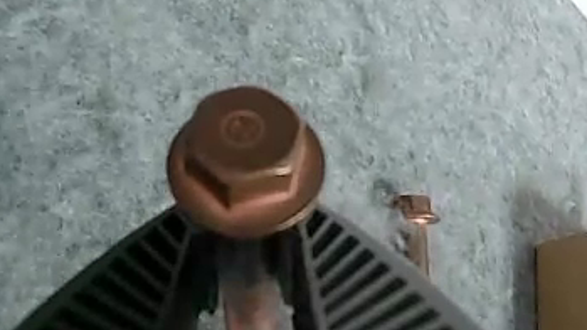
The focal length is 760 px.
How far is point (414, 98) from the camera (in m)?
0.321
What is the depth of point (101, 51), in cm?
21.7
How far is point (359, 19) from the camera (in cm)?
31.1
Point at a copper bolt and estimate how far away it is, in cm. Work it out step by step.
Position in the image: (244, 160)
Endpoints: (206, 226), (290, 106)
Size in the image = √((290 − 206)² + (226 − 106)²) = 146 px
Physical size ≈ 2.1 cm
Depth = focal length × physical size / size in the image = 760 × 2.1 / 146 = 10.9 cm
